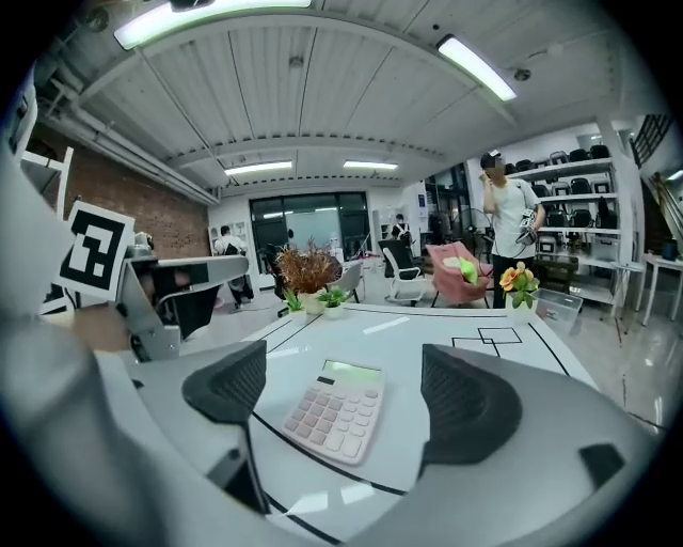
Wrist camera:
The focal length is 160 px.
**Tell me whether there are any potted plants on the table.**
Yes, there are.

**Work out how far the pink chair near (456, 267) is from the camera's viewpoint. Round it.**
Looks like 1.7 metres.

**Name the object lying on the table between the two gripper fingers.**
A calculator

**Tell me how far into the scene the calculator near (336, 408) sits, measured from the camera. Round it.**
Estimated at 0.2 metres.

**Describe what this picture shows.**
A wide-angle view past two dark gripper fingers shows a calculator and potted plants on a white table, with chairs, shelves and people in a large room behind.

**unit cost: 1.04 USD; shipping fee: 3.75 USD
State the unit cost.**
1.04 USD

